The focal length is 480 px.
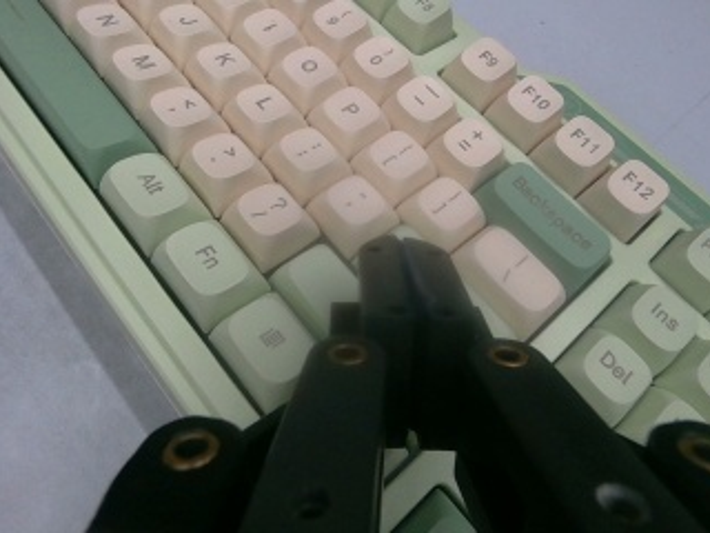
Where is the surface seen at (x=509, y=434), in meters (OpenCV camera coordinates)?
(0.019, 0.021, 0.059)

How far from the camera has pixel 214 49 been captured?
0.135m

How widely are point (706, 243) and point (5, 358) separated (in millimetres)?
176

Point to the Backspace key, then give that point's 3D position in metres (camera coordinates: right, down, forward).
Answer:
(544, 216), at (0.049, -0.013, 0.123)

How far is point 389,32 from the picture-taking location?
15.5cm

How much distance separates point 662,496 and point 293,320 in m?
0.070

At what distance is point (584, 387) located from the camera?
10.8 centimetres

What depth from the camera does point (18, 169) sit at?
11.9 cm

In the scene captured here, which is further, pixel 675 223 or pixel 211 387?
pixel 675 223

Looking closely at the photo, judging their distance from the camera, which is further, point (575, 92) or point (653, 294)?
point (575, 92)

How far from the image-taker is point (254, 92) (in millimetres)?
130

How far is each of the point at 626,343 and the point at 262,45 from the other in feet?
0.411

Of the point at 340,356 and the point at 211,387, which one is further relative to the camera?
the point at 211,387

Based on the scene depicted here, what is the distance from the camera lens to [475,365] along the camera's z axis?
0.228 ft

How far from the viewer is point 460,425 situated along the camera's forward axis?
76mm

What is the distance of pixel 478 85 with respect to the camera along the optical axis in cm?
14.3

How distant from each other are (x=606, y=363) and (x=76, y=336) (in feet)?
0.416

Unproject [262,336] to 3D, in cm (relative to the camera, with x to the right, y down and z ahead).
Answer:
(-1.9, 1.4, 9.9)
